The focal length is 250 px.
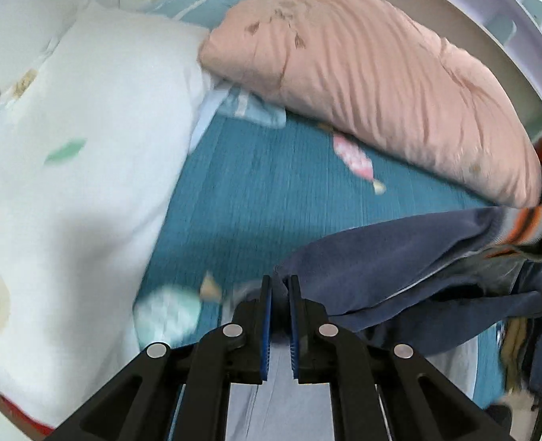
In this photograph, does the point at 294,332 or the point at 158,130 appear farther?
the point at 158,130

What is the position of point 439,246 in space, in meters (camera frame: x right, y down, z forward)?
(0.117, 0.018, 0.141)

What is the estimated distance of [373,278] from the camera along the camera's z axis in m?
0.14

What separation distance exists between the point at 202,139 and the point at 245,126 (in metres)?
0.08

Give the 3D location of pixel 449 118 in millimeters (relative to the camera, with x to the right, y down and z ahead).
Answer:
(316, -183, 322)

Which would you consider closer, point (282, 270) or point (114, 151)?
point (282, 270)

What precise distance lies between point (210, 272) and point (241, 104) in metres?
0.25

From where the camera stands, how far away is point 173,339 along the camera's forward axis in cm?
24.4

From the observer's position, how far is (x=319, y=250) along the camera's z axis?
140 mm

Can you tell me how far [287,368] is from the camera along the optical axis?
0.807ft

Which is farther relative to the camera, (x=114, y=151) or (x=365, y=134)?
(x=365, y=134)

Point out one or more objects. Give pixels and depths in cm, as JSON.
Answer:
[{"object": "white pillow", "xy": [79, 163], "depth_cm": 22.3}, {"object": "teal quilt", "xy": [279, 187], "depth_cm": 37.0}]

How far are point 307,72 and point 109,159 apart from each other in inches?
11.22

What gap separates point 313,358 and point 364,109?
35.1 cm

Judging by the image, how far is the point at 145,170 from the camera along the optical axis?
28.7cm

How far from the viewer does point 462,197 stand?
465 millimetres

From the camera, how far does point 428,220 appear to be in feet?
0.48

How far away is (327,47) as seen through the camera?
283 mm
